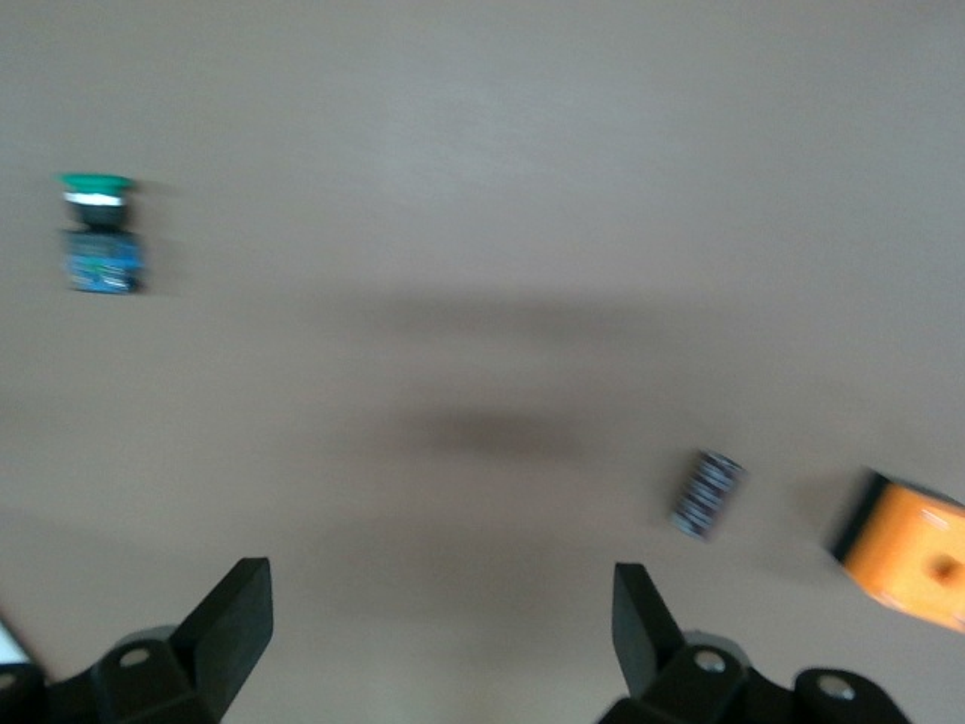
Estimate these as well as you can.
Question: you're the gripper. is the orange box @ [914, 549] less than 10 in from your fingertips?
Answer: no

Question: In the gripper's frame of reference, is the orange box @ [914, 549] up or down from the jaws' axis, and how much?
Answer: down: 3.9 in

